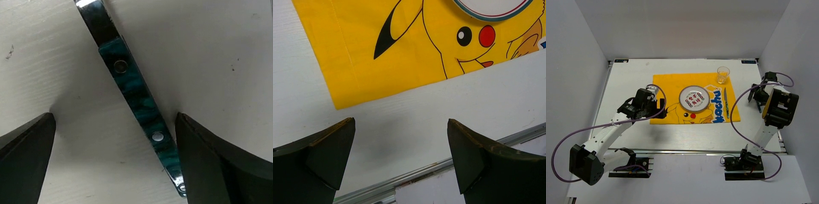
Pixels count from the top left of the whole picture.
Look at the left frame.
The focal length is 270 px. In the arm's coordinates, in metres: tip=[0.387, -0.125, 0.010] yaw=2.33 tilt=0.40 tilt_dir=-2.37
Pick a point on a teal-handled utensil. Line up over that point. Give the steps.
Teal-handled utensil: at (126, 74)
Going straight down, the gripper lands at: (114, 118)
Error right in the image: about 0.006 m
Error up in the image: about 0.029 m
Image right, in the arm's axes = (cos(yaw), sin(yaw)) = (cos(2.33), sin(2.33)) = (-0.688, 0.725)
Image up, in the arm's axes = (-sin(yaw), cos(yaw)) = (-0.725, -0.688)
Move = error right * image right + error up * image up = 0.006 * (-0.688, 0.725) + 0.029 * (-0.725, -0.688) = (-0.025, -0.016) m
New position = tip + move = (0.387, -0.125) + (-0.025, -0.016) = (0.362, -0.141) m
Length of the move = sqrt((-0.025)^2 + (-0.016)^2) = 0.030 m
Already lined up (within 0.02 m)? 0.030 >= 0.02, so no
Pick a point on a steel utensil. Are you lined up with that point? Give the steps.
Steel utensil: at (115, 62)
Going straight down, the gripper lands at: (114, 118)
Error right in the image: about 0.001 m
Error up in the image: about 0.036 m
Image right, in the arm's axes = (cos(yaw), sin(yaw)) = (cos(2.33), sin(2.33)) = (-0.688, 0.725)
Image up, in the arm's axes = (-sin(yaw), cos(yaw)) = (-0.725, -0.688)
Move = error right * image right + error up * image up = 0.001 * (-0.688, 0.725) + 0.036 * (-0.725, -0.688) = (-0.027, -0.024) m
New position = tip + move = (0.387, -0.125) + (-0.027, -0.024) = (0.360, -0.149) m
Length of the move = sqrt((-0.027)^2 + (-0.024)^2) = 0.036 m
Lined up (within 0.02 m)? 0.036 >= 0.02, so no
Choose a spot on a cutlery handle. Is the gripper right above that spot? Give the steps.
Cutlery handle: at (137, 88)
Going straight down, the gripper lands at: (114, 118)
Error right in the image: about 0.011 m
Error up in the image: about 0.021 m
Image right, in the arm's axes = (cos(yaw), sin(yaw)) = (cos(2.33), sin(2.33)) = (-0.688, 0.725)
Image up, in the arm's axes = (-sin(yaw), cos(yaw)) = (-0.725, -0.688)
Move = error right * image right + error up * image up = 0.011 * (-0.688, 0.725) + 0.021 * (-0.725, -0.688) = (-0.023, -0.006) m
New position = tip + move = (0.387, -0.125) + (-0.023, -0.006) = (0.364, -0.131) m
Length of the move = sqrt((-0.023)^2 + (-0.006)^2) = 0.024 m
Lined up (within 0.02 m)? 0.024 >= 0.02, so no
